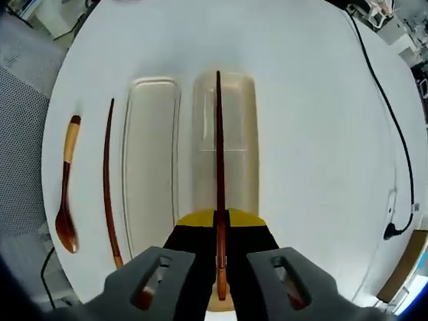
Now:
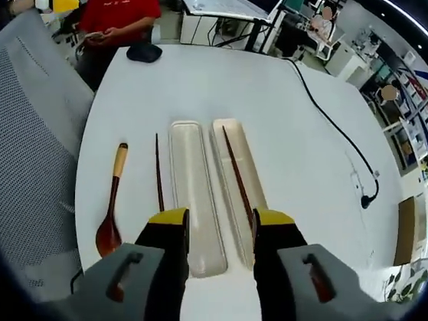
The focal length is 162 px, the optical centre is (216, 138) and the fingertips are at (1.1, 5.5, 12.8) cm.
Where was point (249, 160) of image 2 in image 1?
[253, 145]
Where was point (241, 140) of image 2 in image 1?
[247, 109]
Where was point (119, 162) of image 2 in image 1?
[69, 144]
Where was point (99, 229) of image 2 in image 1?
[56, 219]
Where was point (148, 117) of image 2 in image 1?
[112, 71]
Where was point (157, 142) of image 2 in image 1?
[111, 111]
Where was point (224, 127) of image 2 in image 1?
[220, 85]
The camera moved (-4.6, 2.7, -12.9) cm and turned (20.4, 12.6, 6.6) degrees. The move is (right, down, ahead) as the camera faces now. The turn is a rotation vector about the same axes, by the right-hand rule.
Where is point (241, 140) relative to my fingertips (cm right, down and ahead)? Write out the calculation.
Same point in image 1: (247, 109)
Lens distortion: small
With the camera's turn undone = (247, 109) rotated by (-20.4, -12.6, -6.6) degrees = (211, 166)
Shift in x = 211 - 241 = -30 px
Pixels from centre = 211 - 216 = -5 px
Depth = (focal length · move right - pixels from centre · move ahead) / shift = (162 · (-4.6) - (-5) · (-12.9)) / (-30) = (-745.2 - 64.5) / (-30) = -809.7 / (-30) = 27.0 cm
Right of the camera = (x - centre x) · depth / focal length = (241 - 216) · 27.0 / 162 = 4.2 cm
Down from the camera = (y - centre y) · depth / focal length = (140 - 138) · 27.0 / 162 = 0.3 cm
From the fingertips = (right, down, depth) - fingertips = (4.2, 0.3, 27.0) - (1.1, 5.5, 12.8) = (3.1, -5.2, 14.2) cm
Between the fingers? no
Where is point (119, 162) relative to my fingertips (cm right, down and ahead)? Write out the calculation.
Same point in image 1: (69, 144)
Lens distortion: too large to triangulate
Depth by eye ≈ 20.7 cm
Right of the camera ≈ -14.3 cm
Down from the camera ≈ 3.7 cm
From the fingertips = (right, down, depth) - fingertips = (-14.3, 3.7, 20.7) - (1.1, 5.5, 12.8) = (-15.4, -1.8, 7.9) cm
Between the fingers? no
